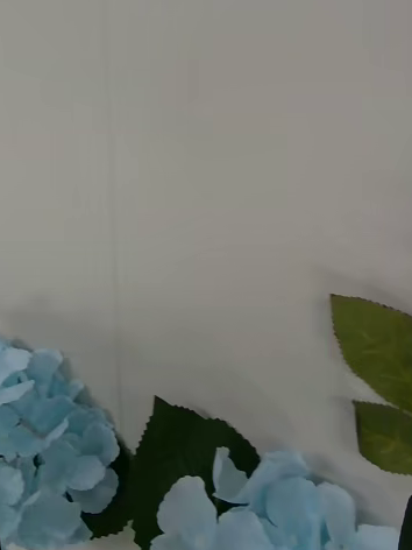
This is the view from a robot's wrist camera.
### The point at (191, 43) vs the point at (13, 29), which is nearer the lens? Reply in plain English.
The point at (191, 43) sits closer.

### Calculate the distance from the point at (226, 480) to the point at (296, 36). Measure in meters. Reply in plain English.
Straight line: 0.233 m.

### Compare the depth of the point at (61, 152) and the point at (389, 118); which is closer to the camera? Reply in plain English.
The nearer one is the point at (389, 118).

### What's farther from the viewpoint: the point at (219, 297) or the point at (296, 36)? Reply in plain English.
the point at (219, 297)

